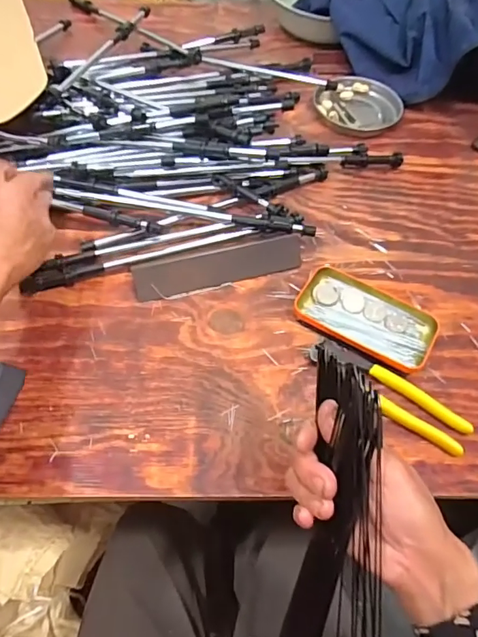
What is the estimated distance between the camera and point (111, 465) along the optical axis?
42.4cm

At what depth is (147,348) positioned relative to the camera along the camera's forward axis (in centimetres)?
49.0

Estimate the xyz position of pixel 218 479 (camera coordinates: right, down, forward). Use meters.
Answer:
(-0.018, 0.143, 0.421)

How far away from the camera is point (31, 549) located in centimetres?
58.8

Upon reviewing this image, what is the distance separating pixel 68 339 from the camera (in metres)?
0.492

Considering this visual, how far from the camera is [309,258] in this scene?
575 mm

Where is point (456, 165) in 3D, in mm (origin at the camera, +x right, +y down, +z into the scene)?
(320, -225, 698)

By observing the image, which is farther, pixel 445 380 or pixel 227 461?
pixel 445 380

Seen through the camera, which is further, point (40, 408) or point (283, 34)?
point (283, 34)

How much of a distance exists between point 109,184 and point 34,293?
0.172 m

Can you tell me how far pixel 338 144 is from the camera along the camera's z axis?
693mm

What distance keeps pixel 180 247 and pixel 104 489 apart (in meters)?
0.282

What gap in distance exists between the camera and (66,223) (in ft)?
1.890

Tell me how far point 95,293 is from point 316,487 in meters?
0.332

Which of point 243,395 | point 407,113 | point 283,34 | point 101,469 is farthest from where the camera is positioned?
point 283,34

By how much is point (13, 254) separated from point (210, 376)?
8.34 inches

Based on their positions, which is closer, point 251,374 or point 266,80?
point 251,374

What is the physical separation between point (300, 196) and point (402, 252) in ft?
0.501

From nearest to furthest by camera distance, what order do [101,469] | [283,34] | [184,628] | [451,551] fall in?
1. [451,551]
2. [101,469]
3. [184,628]
4. [283,34]

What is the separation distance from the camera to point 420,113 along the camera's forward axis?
0.761 meters

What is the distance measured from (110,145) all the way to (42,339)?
0.281 meters

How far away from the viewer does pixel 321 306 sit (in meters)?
0.526

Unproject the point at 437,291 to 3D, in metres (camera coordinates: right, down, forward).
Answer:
(0.233, -0.032, 0.558)
